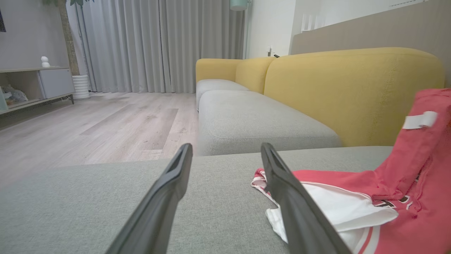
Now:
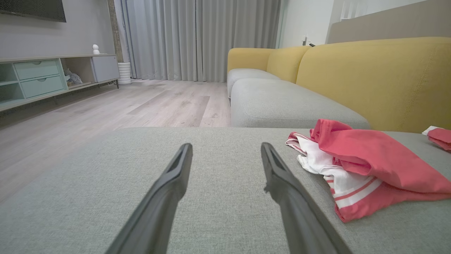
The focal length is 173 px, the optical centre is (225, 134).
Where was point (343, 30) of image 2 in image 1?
[305, 41]
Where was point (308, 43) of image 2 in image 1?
[273, 54]
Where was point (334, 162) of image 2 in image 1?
hidden
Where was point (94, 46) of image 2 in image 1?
[43, 58]
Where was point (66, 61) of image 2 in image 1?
[7, 76]
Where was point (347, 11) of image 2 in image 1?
[307, 23]
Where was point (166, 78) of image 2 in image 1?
[130, 90]
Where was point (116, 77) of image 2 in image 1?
[70, 92]
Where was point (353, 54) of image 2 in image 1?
[317, 65]
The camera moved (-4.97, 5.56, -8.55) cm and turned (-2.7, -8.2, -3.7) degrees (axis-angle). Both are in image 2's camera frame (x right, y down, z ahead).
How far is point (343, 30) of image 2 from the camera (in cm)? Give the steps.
Match in image 1: (305, 41)
Lens distortion: too large to triangulate
Depth by eye ≈ 143.3 cm
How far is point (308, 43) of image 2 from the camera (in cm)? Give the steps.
Match in image 1: (273, 54)
Lens distortion: small
Without the rotation = (273, 54) rotated by (2.7, 8.2, 3.7) degrees = (308, 43)
Shift in x = 308 − 308 = 0 px, too small to triangulate
Depth by eye ≈ 201.3 cm
